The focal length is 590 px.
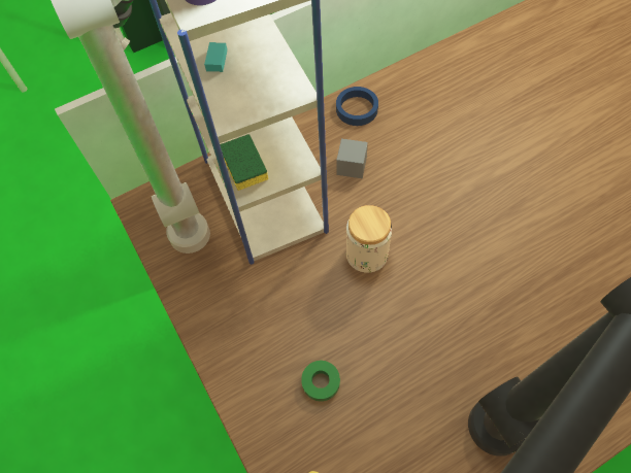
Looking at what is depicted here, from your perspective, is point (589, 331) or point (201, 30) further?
point (589, 331)

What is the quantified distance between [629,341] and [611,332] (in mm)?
22

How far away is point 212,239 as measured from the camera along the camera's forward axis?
4.025 ft

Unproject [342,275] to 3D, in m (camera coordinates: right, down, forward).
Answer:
(0.054, 0.078, 1.176)

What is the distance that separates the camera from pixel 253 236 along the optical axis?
1209 mm

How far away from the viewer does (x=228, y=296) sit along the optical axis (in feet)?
3.821

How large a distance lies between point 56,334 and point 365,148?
128.4 centimetres

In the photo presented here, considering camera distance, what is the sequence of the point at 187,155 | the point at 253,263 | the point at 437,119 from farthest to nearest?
the point at 187,155 > the point at 437,119 > the point at 253,263

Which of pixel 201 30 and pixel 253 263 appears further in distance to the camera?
pixel 253 263

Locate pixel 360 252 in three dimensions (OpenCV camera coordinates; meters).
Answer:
(0.084, 0.031, 1.103)

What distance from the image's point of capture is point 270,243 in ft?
3.935

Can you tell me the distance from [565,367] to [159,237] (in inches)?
32.15

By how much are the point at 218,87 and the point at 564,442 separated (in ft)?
2.162

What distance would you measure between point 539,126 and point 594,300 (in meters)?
0.425

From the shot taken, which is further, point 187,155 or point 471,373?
point 187,155

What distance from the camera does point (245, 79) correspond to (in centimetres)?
89.5

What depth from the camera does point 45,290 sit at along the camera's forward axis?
2.021m

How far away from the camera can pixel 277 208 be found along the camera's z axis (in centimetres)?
123.8

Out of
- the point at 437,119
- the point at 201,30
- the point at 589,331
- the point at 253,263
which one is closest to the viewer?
the point at 201,30

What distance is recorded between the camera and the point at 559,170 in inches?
50.22

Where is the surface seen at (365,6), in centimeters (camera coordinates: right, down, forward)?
(12.5, -57.7, 148.1)

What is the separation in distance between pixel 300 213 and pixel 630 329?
707 mm

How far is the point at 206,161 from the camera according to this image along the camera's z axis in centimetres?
131.2
